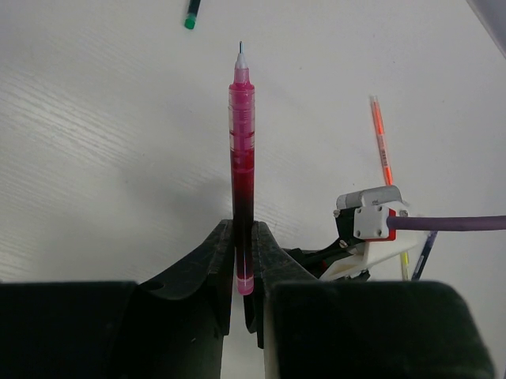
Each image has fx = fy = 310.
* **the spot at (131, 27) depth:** 28 cm
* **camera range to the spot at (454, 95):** 52 cm
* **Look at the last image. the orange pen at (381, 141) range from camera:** 44 cm
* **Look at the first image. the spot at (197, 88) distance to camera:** 31 cm
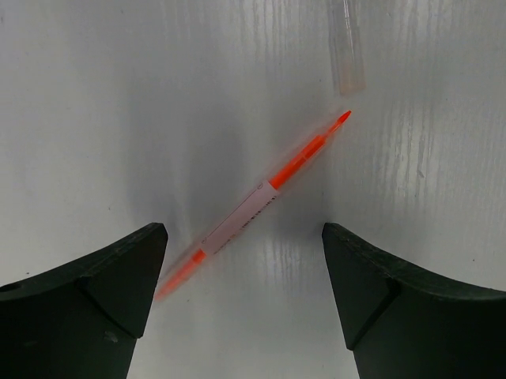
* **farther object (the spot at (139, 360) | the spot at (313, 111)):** the spot at (139, 360)
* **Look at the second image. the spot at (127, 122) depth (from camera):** 14 cm
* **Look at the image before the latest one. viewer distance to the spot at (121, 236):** 28 cm
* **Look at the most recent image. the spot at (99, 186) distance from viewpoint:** 15 cm
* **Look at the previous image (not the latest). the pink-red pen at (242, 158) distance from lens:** 12 cm
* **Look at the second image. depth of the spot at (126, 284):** 11 cm
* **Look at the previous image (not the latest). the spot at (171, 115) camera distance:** 30 cm
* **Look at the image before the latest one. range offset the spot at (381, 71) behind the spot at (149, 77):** 15 cm
